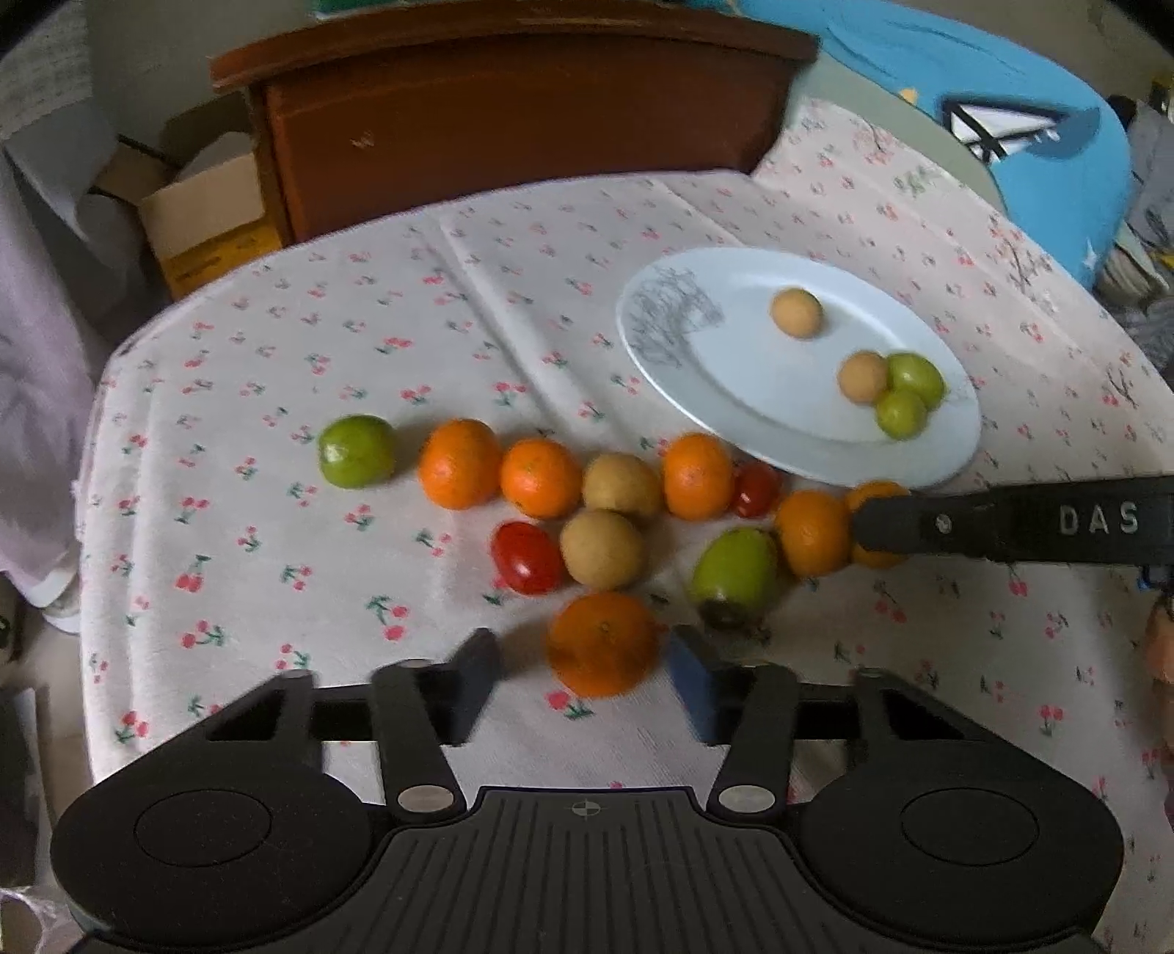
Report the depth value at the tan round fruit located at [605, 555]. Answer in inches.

6.6 in

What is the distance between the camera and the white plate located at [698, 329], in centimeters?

26.9 cm

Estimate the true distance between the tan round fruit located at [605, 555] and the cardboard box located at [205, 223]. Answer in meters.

0.482 m

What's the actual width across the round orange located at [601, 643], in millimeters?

32 mm

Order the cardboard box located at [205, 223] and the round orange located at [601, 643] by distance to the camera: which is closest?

the round orange

